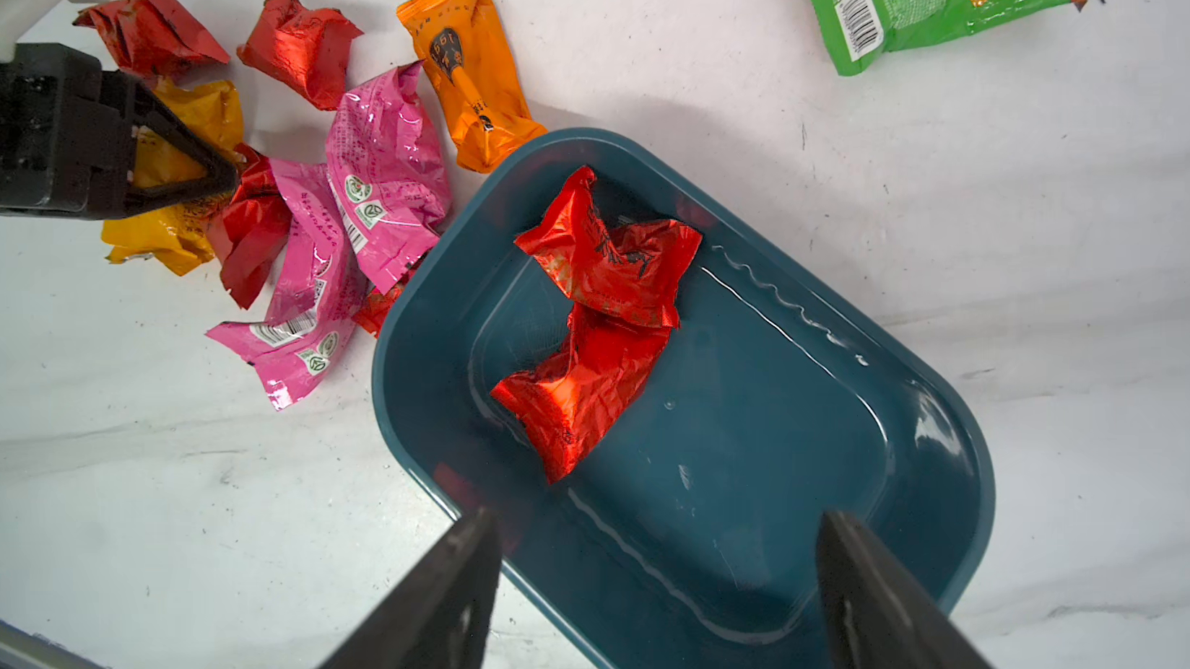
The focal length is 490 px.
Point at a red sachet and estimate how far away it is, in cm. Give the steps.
Pixel: (298, 40)
Endpoints: (284, 82), (324, 8)
Span in the image = sqrt((324 - 284)**2 + (82 - 8)**2) = 84 px
Physical span ~ 4.5 cm
Distance from the camera = focal length * physical span / span in the image = 490 * 4.5 / 84 = 26.2 cm
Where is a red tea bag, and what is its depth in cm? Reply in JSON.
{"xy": [568, 398], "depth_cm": 22.2}
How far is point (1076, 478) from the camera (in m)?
0.236
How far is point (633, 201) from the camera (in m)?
0.251
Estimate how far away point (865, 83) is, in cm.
27.3
